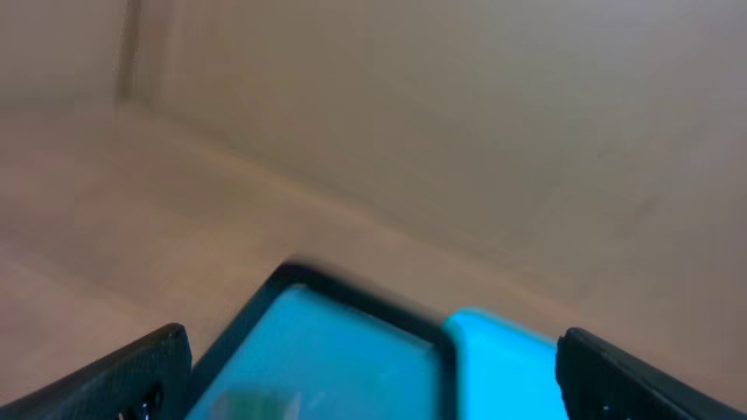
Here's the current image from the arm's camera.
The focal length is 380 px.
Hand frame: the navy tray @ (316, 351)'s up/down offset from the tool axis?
down 0.18 m
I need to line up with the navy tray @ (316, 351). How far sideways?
left 0.05 m
